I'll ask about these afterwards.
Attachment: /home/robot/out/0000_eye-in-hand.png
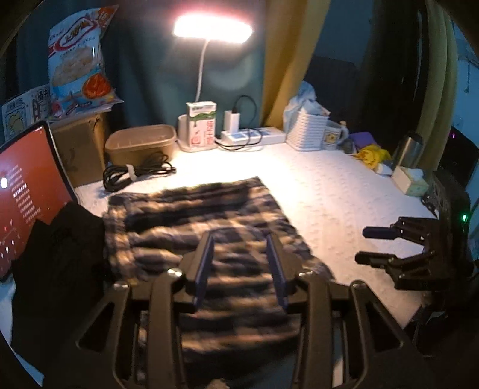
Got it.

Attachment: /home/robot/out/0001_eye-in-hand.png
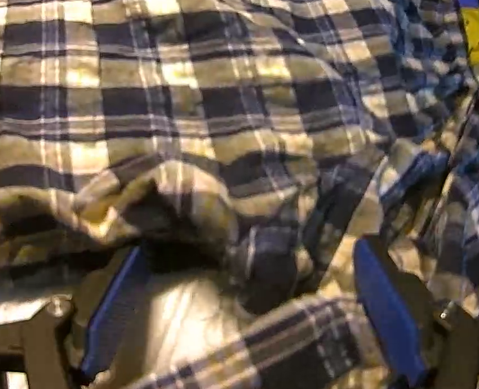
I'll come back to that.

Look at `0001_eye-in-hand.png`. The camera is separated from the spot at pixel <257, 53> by 174 millimetres.
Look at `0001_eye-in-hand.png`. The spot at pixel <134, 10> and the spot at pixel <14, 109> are 78 millimetres apart.
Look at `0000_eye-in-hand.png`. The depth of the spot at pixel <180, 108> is 420 millimetres.
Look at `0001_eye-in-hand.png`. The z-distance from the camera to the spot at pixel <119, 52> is 147 millimetres.
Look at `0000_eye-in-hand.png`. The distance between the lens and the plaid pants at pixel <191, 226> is 200 millimetres.
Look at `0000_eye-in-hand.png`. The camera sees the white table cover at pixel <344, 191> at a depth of 372 millimetres.
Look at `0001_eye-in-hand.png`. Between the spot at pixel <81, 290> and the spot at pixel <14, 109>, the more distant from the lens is the spot at pixel <14, 109>.
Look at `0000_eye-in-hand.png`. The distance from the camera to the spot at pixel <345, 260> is 234 millimetres.
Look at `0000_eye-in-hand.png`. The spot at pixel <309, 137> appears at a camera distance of 482 millimetres.
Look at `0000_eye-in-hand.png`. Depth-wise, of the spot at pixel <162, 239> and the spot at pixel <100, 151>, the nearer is the spot at pixel <162, 239>.
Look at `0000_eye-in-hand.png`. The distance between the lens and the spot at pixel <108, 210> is 167 millimetres.
